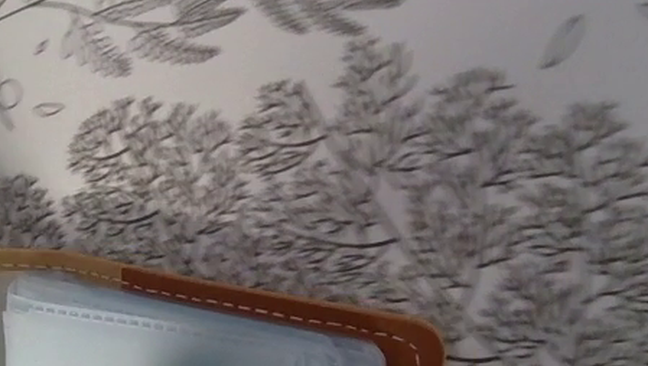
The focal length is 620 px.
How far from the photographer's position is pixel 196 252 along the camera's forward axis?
109mm

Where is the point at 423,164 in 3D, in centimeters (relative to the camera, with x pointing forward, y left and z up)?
(9.6, -1.5, 0.3)

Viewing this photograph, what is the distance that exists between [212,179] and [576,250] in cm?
5.9

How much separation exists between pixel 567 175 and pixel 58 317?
0.08 meters

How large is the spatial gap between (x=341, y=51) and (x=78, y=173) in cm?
5.6

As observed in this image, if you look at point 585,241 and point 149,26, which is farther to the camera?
point 149,26

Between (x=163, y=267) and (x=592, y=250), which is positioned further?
(x=163, y=267)

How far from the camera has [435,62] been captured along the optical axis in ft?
0.31

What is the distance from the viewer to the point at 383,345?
0.09m

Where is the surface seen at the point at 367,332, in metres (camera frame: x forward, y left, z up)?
(0.094, -0.007, -0.023)

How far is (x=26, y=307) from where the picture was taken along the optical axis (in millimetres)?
103

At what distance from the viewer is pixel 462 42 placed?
9.4 cm

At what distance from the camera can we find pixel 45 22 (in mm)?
119

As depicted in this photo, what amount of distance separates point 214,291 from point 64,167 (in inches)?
1.62

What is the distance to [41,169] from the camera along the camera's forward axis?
0.12 metres

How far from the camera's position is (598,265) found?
8.8 centimetres

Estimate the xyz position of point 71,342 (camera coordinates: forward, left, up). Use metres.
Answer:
(0.100, 0.043, -0.027)

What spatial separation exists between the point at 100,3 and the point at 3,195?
44mm

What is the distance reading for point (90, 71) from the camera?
11.6cm

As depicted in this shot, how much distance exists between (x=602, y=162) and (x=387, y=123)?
0.03m
